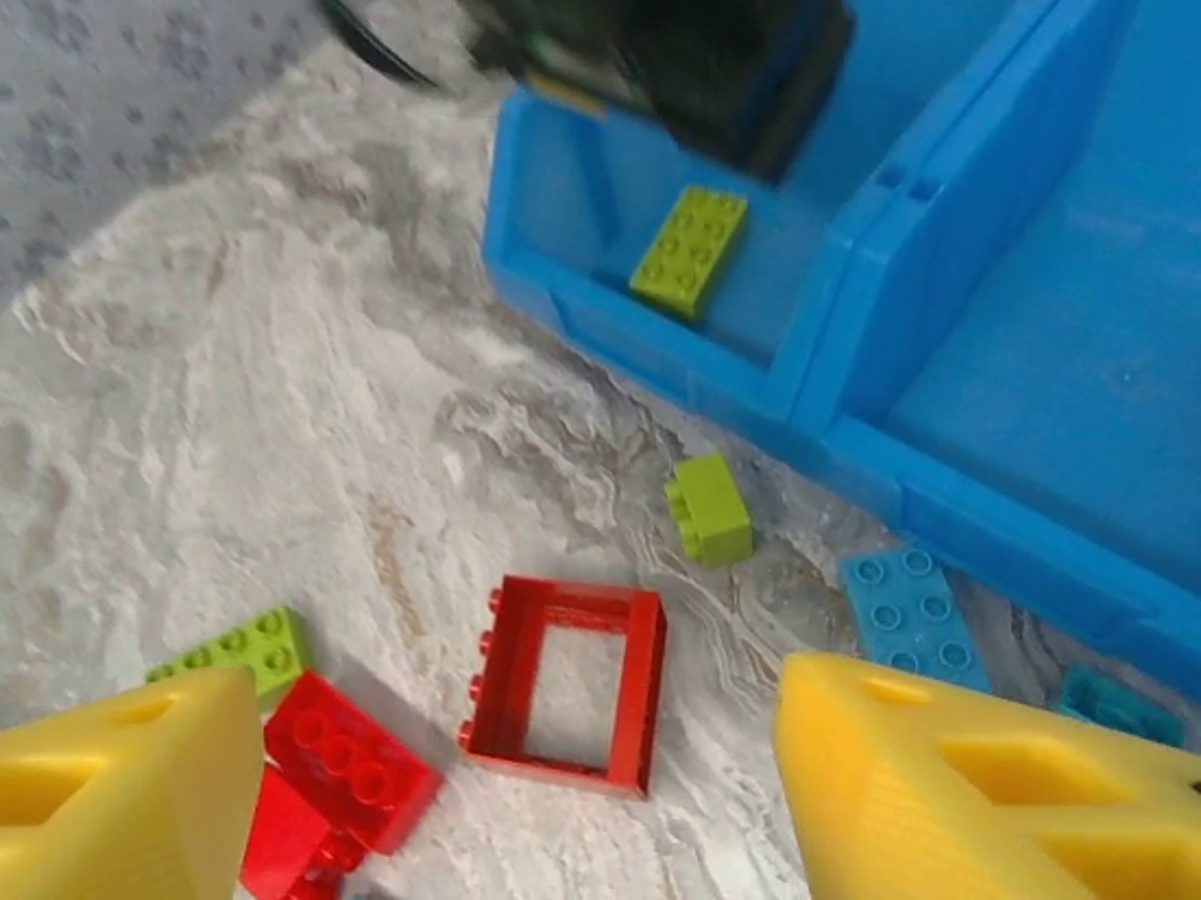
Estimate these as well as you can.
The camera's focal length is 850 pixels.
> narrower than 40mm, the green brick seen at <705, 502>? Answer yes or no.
yes
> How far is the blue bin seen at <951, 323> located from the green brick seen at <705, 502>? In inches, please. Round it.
about 5in
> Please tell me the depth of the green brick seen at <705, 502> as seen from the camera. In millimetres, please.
about 309mm
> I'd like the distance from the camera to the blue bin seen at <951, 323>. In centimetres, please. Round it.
about 35cm
